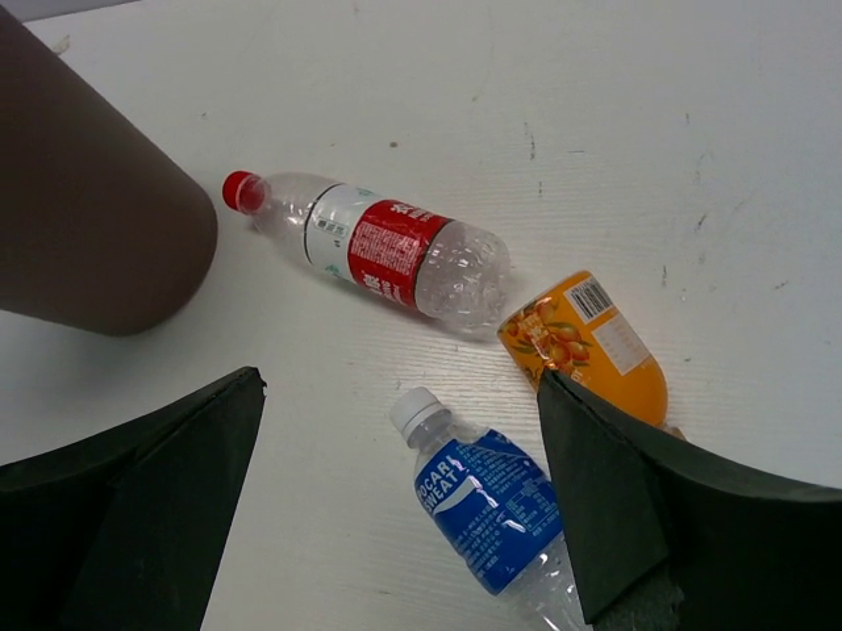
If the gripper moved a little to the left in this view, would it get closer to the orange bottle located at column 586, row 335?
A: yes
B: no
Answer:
B
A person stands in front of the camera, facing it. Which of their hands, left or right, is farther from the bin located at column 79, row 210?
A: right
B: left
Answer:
B
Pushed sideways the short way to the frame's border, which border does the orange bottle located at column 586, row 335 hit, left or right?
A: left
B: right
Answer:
B
